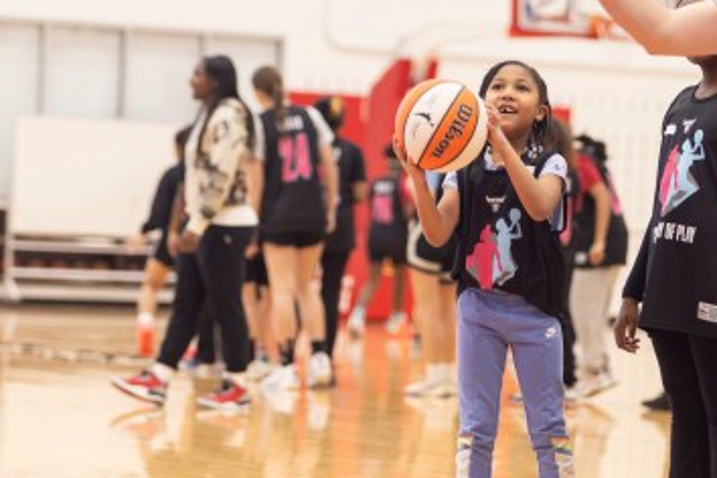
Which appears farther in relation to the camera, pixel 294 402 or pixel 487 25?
pixel 487 25

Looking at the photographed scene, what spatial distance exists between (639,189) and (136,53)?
661 cm

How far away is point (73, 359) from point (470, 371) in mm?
8725

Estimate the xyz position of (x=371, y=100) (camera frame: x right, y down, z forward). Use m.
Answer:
(0.16, -1.65, 21.87)

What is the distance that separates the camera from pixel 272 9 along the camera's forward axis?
2298 cm

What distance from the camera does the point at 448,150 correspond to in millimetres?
5759

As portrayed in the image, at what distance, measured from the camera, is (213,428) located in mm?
9687

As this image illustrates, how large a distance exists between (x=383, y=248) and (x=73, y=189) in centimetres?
620

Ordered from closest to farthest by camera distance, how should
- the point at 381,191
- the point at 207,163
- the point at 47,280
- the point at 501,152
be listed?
the point at 501,152 → the point at 207,163 → the point at 381,191 → the point at 47,280

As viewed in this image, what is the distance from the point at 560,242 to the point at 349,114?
17.1 m

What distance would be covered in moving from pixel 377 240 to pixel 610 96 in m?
7.69

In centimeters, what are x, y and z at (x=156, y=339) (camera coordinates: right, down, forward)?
(-185, 92, 1697)

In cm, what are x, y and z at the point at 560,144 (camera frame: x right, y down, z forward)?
(77, -36, 700)

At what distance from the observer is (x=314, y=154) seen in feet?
39.3

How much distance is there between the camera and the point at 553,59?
2389 centimetres

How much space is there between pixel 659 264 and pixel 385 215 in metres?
11.7

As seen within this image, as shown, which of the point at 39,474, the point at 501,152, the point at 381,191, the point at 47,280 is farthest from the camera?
the point at 47,280

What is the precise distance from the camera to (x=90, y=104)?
22.6 meters

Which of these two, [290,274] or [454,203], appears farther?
[290,274]

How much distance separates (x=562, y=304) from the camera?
5.94 meters

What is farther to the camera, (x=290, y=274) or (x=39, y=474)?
(x=290, y=274)

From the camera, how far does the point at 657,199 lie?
18.8 feet

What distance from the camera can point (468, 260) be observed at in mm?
5867
